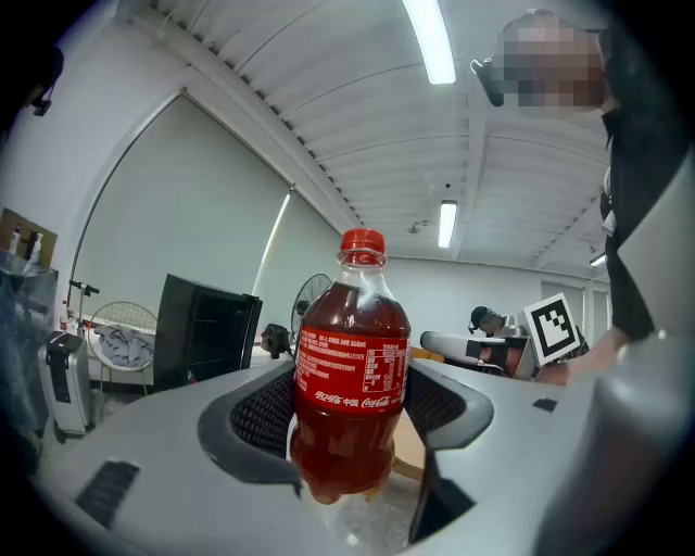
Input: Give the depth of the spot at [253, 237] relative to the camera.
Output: Depth: 1.69 metres.
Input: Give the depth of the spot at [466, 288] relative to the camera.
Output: Depth: 3.25 metres.
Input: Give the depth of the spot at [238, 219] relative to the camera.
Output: Depth: 1.50 metres.
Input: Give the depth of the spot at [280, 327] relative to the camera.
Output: Depth: 1.97 metres.
